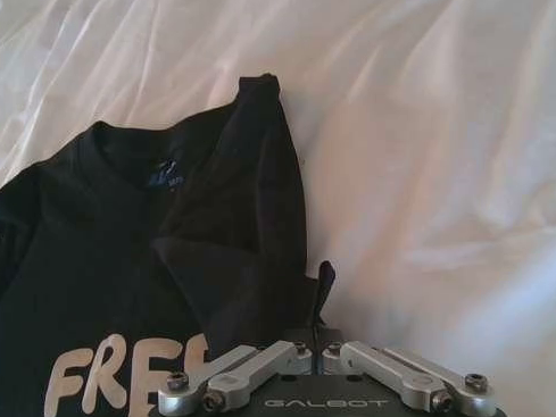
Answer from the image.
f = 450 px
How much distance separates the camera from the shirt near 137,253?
around 35cm
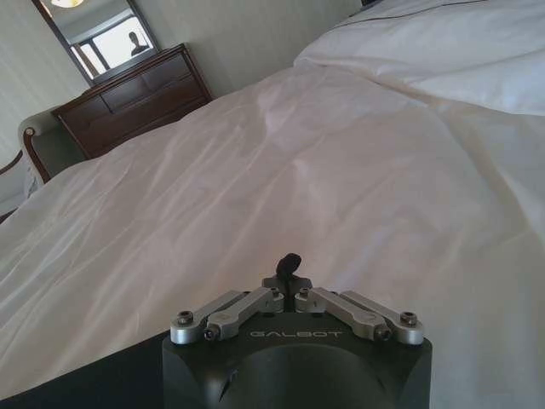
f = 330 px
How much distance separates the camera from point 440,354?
around 19cm
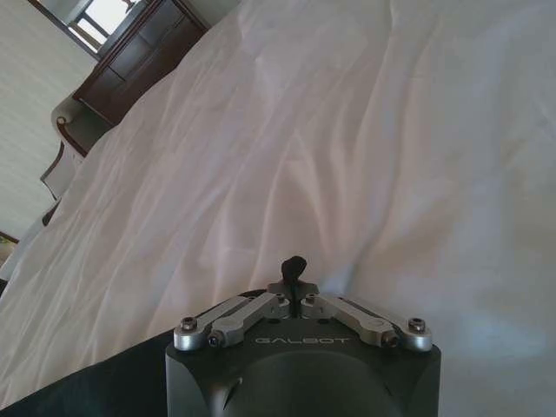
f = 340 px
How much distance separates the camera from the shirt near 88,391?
around 31cm
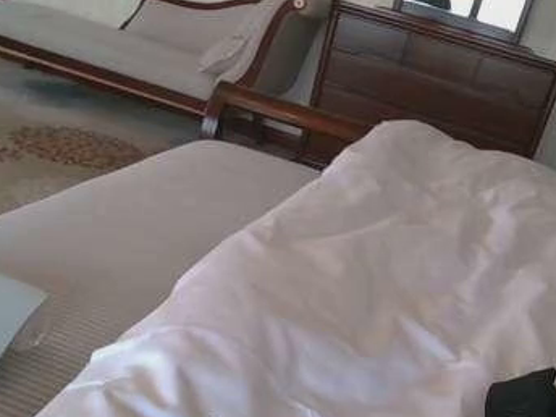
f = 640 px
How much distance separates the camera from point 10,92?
around 354cm
